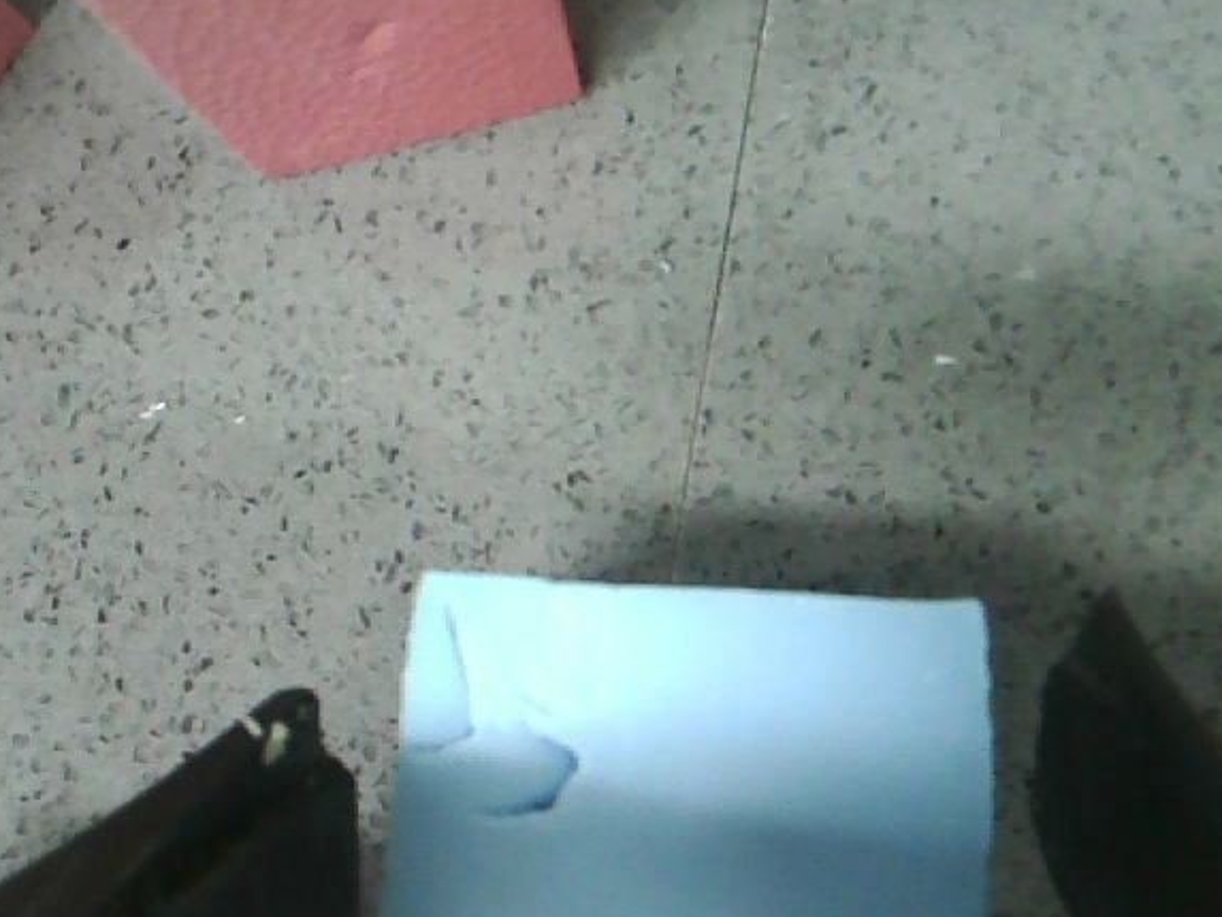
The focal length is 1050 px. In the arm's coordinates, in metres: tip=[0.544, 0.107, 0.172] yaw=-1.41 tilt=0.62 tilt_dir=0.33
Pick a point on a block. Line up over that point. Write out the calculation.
Block: at (314, 73)
Spot straight below the gripper: (692, 758)
Offset right in the picture ≈ -0.059 m
Offset up in the picture ≈ 0.104 m
Picture right, in the arm's axes = (cos(yaw), sin(yaw)) = (cos(-1.41), sin(-1.41)) = (0.160, -0.987)
Picture up, in the arm's axes = (-sin(yaw), cos(yaw)) = (0.987, 0.160)
Move = offset right * picture right + offset up * picture up = -0.059 * (0.160, -0.987) + 0.104 * (0.987, 0.160) = (0.093, 0.075) m
New position = tip + move = (0.544, 0.107) + (0.093, 0.075) = (0.637, 0.182) m
Length of the move = sqrt(0.093^2 + 0.075^2) = 0.119 m
Lined up to begin with (within 0.02 m)? 0.119 >= 0.02, so no
